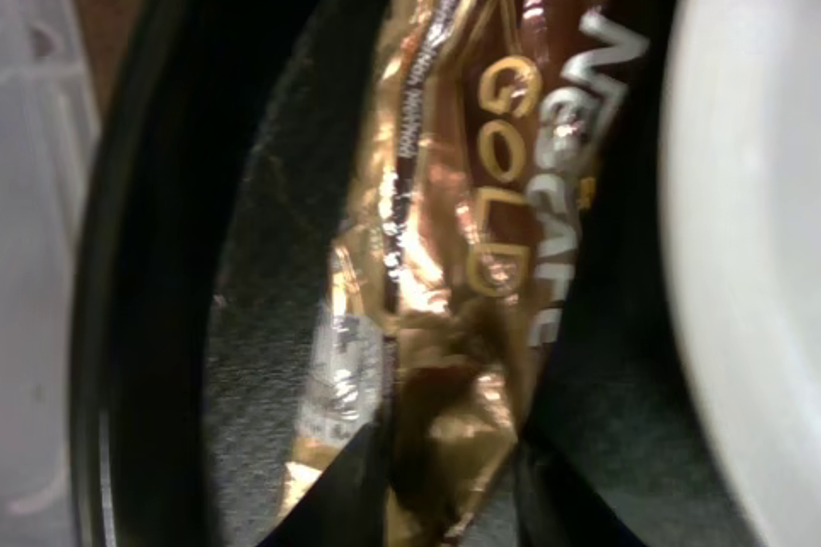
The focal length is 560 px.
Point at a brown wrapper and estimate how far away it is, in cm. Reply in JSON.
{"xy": [510, 51], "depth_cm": 7.6}
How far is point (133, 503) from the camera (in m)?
0.113
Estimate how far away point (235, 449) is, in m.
0.122
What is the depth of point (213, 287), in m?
0.116
